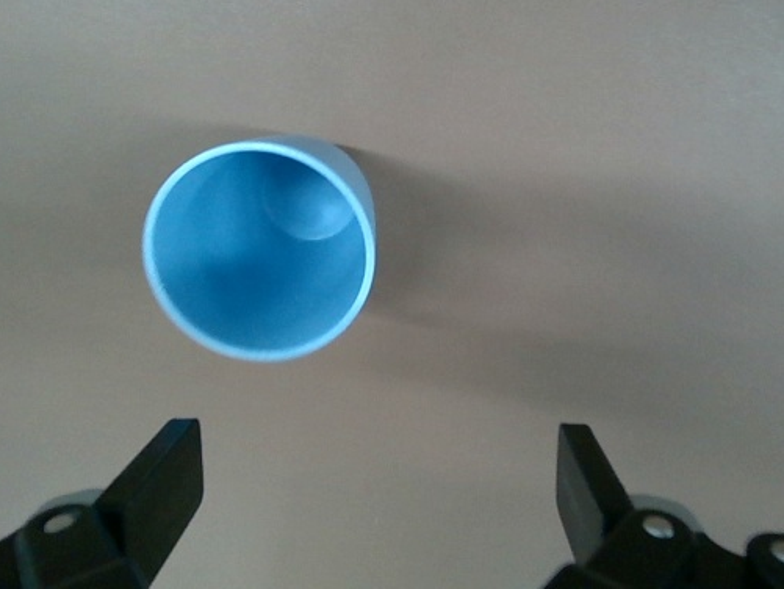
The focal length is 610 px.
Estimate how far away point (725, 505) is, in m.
0.35
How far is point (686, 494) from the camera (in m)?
0.35
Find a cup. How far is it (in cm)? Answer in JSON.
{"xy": [258, 232], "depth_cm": 28.7}
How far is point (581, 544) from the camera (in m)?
0.12
